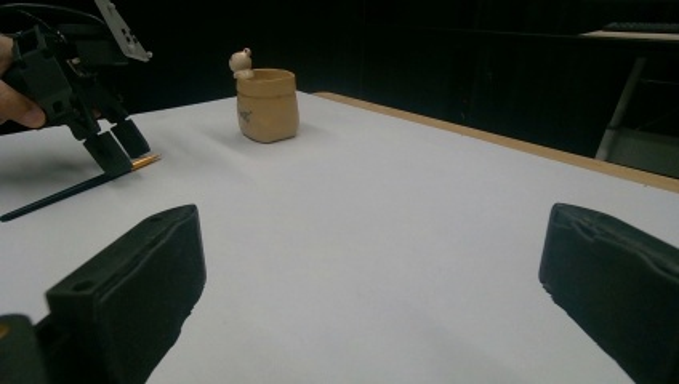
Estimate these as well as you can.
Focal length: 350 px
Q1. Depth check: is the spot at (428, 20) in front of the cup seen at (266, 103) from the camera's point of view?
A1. No

